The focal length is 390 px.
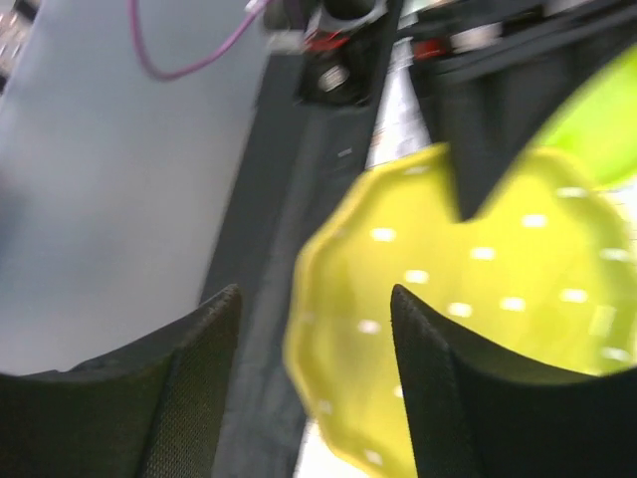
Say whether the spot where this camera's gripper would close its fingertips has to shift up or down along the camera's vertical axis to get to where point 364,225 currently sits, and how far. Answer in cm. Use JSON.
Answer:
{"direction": "up", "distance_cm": 2.8}

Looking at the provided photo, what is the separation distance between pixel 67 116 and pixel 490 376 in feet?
1.774

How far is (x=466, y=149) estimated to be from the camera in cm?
17.8

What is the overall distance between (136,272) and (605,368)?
37.0 centimetres

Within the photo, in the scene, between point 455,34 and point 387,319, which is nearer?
point 455,34

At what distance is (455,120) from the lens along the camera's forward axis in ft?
0.553

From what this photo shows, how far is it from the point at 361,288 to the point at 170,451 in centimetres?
13.5

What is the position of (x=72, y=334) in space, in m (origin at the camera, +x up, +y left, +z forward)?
(-0.088, 0.240, 0.377)

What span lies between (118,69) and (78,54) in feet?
0.263

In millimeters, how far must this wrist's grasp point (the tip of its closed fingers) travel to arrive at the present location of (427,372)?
60

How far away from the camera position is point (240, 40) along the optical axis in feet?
1.328

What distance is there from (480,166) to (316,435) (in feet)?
0.721

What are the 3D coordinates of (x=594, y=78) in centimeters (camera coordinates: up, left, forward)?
(6.8, -11.3, 15.8)

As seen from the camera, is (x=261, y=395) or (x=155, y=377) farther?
(x=261, y=395)

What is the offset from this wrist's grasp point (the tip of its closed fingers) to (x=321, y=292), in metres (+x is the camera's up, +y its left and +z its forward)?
(-0.005, -0.003, 0.045)

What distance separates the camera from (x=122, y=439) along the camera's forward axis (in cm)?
6.1

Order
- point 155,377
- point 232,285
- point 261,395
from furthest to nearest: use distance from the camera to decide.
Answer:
point 232,285
point 261,395
point 155,377

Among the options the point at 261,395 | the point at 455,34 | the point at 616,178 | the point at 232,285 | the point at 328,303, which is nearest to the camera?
the point at 455,34

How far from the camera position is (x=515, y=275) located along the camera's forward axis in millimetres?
213

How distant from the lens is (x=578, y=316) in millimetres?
218

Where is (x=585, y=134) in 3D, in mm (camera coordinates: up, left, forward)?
(77, -189, 274)

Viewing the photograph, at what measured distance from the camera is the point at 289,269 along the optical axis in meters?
0.326

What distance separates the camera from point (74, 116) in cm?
45.5

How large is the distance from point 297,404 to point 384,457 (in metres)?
0.105

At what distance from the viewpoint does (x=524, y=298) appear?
0.709 feet

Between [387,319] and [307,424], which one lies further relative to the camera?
[307,424]

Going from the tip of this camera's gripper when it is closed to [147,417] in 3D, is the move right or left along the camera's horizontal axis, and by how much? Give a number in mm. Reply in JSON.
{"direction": "left", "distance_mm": 29}
